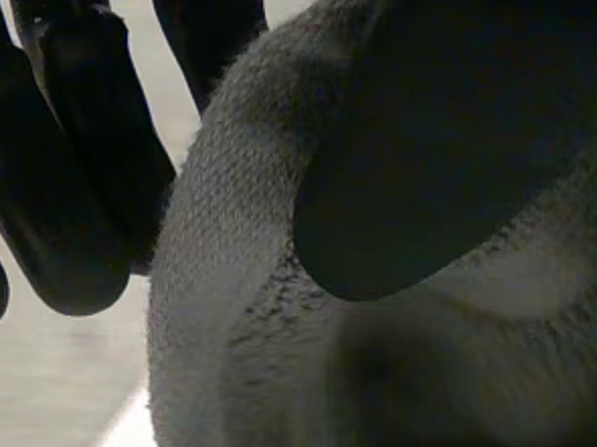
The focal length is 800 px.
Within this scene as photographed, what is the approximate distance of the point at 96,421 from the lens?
678mm

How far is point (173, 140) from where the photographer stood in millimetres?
818

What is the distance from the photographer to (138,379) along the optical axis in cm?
71.6

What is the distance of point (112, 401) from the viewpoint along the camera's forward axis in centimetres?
69.3
